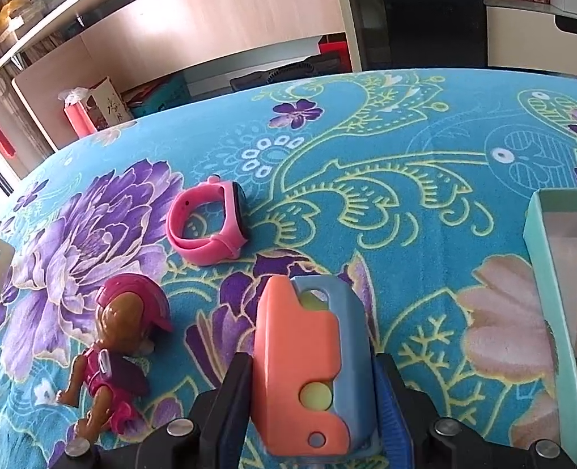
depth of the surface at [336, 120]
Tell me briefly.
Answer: 24.4 cm or so.
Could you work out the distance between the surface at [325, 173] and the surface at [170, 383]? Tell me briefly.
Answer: Best guess: 14.7 cm.
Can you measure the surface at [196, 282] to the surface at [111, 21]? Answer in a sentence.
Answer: I'd say 159.2 cm.
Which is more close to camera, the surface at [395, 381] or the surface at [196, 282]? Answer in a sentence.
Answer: Pretty sure it's the surface at [395, 381].
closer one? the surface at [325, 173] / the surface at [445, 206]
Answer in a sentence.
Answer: The surface at [445, 206] is the nearer one.
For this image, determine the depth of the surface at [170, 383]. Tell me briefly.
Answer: 14.5 cm, roughly.
